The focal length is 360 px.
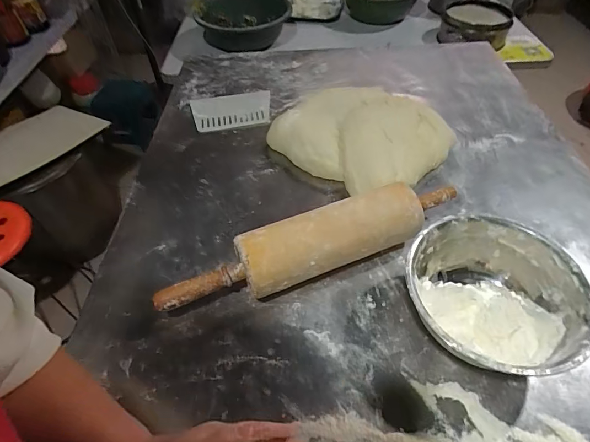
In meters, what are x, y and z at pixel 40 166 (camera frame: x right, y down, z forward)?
(-0.661, -0.142, 0.944)

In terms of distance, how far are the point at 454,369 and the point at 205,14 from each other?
0.807m

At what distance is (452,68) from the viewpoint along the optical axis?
716 millimetres

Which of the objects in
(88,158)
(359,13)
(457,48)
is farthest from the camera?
(88,158)

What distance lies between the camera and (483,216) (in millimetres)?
443

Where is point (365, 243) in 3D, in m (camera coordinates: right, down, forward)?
(0.088, 0.029, 0.456)

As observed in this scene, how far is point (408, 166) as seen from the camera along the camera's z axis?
1.889ft

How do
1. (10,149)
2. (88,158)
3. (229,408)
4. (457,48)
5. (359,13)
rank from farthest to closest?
1. (88,158)
2. (10,149)
3. (359,13)
4. (457,48)
5. (229,408)

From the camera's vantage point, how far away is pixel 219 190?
22.70 inches

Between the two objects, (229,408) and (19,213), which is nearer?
(229,408)

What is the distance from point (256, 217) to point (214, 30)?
431 millimetres

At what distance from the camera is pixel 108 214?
1.260 metres

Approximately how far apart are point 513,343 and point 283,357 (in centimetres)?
25.7

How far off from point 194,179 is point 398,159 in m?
0.324

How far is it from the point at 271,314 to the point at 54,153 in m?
0.827

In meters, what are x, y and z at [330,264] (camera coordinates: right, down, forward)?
(0.044, 0.055, 0.455)

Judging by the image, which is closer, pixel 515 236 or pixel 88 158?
pixel 515 236

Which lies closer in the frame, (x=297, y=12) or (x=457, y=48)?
(x=457, y=48)

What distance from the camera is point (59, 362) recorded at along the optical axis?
31.6cm

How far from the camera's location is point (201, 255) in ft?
1.671

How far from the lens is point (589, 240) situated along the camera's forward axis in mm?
490

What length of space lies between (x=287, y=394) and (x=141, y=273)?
0.804 feet

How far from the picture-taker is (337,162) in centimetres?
58.2
